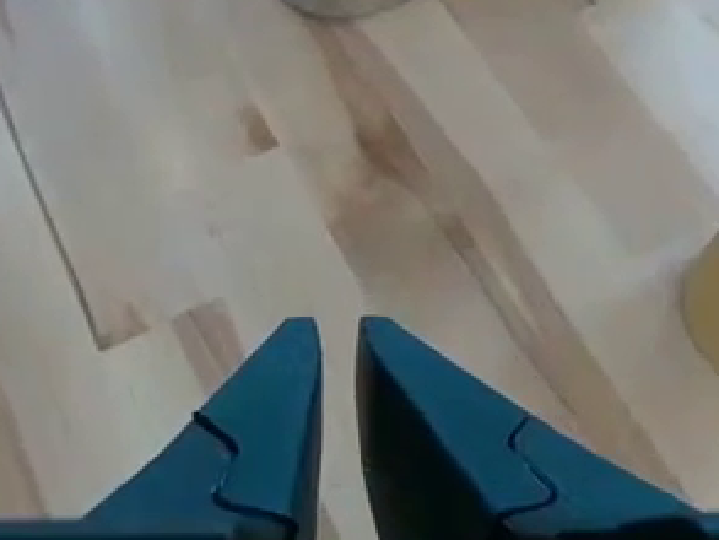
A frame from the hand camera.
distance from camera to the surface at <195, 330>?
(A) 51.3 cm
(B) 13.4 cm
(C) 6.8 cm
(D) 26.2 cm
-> D
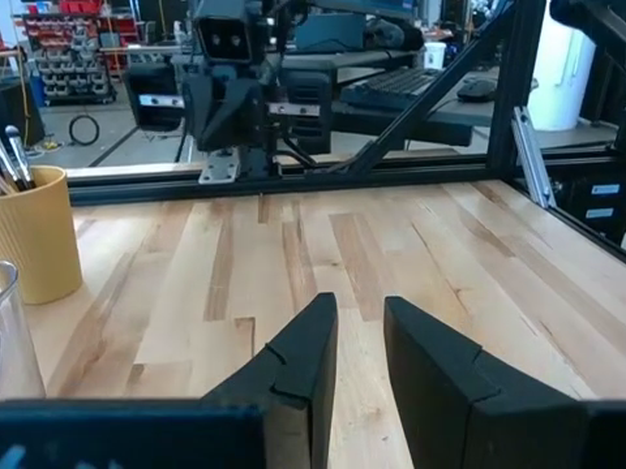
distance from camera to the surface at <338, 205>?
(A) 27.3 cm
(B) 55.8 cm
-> B
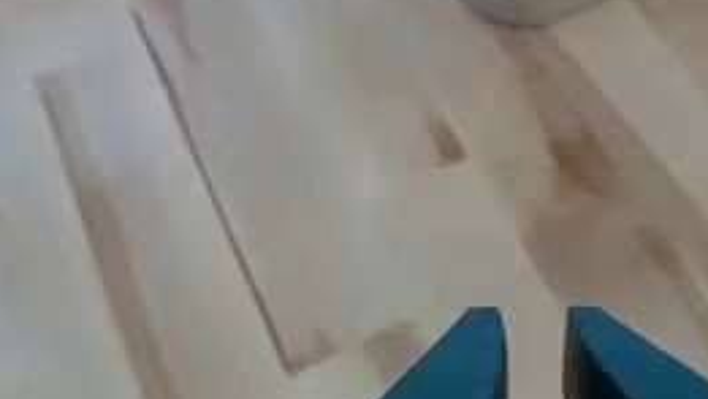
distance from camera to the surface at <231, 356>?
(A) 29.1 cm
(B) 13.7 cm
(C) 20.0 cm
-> A
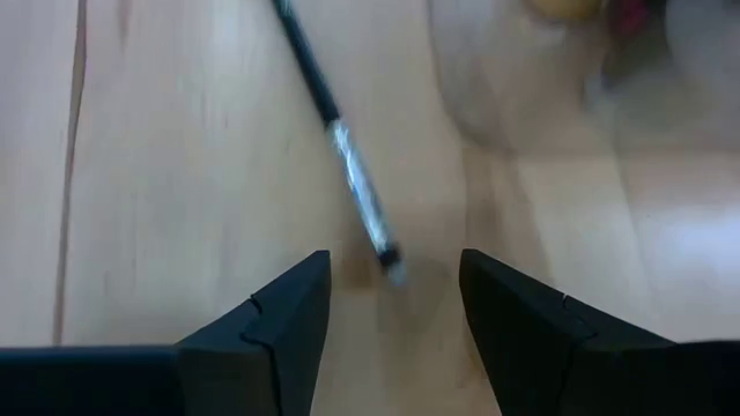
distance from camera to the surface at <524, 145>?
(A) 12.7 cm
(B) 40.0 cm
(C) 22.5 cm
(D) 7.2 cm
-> A
